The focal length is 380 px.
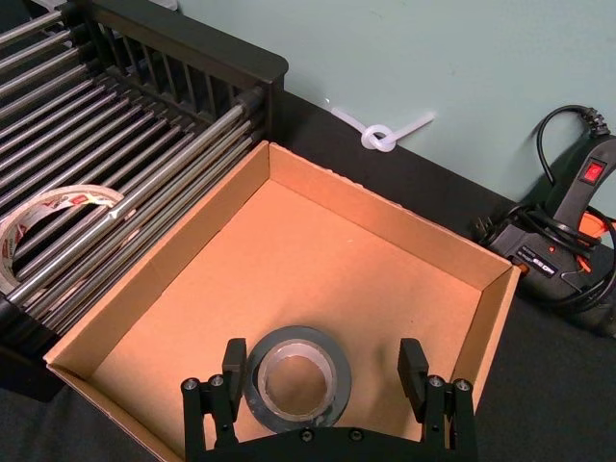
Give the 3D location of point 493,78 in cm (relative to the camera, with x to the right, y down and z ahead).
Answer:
(12.7, -11.0, 26.1)

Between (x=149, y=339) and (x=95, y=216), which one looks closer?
(x=149, y=339)

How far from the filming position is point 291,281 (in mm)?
268

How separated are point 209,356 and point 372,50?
10.19 inches

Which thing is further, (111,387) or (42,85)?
(42,85)

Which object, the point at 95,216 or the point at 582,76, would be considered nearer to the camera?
the point at 582,76

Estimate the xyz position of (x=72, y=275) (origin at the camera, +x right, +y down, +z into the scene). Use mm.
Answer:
(-121, 20, 191)

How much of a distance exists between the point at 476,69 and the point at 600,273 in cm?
16.2

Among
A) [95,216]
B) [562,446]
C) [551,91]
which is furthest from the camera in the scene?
[95,216]

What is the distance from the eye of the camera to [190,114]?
333mm

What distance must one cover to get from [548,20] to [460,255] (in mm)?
150

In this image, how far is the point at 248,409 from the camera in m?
0.220

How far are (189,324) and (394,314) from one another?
137 millimetres

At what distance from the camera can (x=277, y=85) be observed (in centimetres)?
26.3

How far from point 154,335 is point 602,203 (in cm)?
32.9

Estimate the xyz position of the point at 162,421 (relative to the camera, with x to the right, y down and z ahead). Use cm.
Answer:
(-8.5, 10.5, 21.4)

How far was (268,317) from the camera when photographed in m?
0.252

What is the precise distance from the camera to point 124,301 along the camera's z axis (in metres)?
0.223

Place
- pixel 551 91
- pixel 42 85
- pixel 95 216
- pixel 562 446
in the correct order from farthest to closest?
pixel 42 85, pixel 95 216, pixel 551 91, pixel 562 446

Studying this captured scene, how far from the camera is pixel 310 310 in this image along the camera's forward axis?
10.11 inches

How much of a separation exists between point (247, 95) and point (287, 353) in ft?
0.557

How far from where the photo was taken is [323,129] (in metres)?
0.357

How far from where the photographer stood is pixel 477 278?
26.5cm
